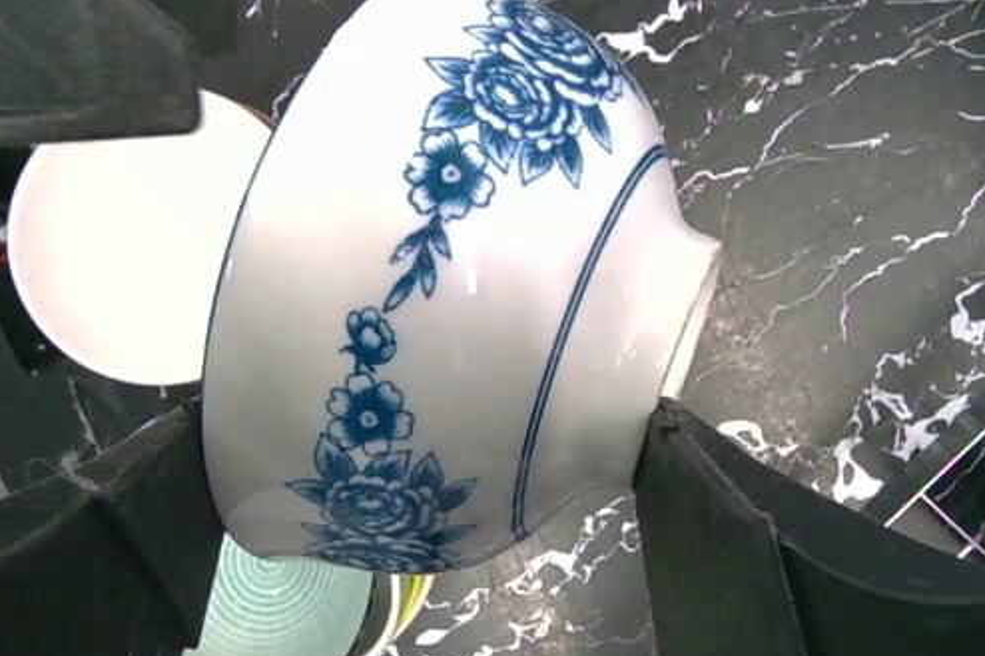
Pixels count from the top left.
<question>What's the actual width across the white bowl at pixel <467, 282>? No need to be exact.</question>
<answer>7 cm</answer>
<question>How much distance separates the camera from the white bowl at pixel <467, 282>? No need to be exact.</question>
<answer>12 cm</answer>
